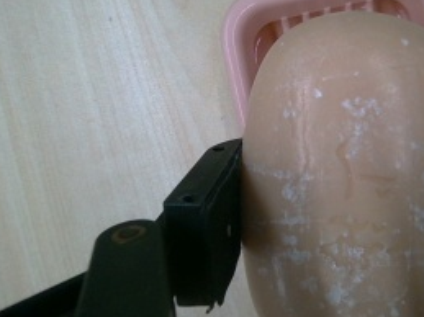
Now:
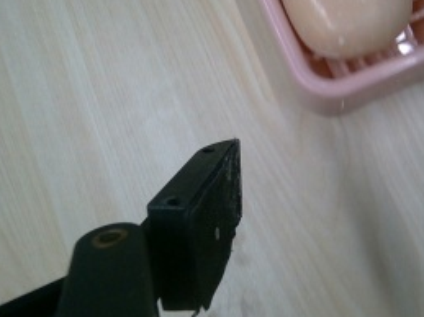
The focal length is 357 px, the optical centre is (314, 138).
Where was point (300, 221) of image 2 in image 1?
out of view
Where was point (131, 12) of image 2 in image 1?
[85, 117]
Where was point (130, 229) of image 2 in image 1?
on the gripper
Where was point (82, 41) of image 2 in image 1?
[19, 143]
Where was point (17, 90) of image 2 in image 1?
out of view
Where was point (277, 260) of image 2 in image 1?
out of view
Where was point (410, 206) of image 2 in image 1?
out of view
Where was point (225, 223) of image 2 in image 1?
on the gripper
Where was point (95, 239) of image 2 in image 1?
on the gripper
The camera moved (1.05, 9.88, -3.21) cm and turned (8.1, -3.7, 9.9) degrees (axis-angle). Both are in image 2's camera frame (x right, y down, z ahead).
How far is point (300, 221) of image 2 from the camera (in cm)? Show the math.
Same point in image 1: out of view, so can't triangulate
Depth by eye ≈ 17.6 cm
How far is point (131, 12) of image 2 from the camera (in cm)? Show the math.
Same point in image 1: (85, 117)
Lens distortion: small
Without the rotation = (85, 117) rotated by (-8.1, 3.7, -9.9) degrees = (118, 204)
Disparity in y = 204 − 12 = 192 px
Pixels from centre = 204 − 138 = 66 px
Depth = (focal length × move down − pixels from centre × move ahead) ÷ disparity = (357 × 9.88 − 66 × (-3.21)) ÷ 192 = (3527.16 − (-211.86)) ÷ 192 = 3739.02 ÷ 192 = 19.5 cm
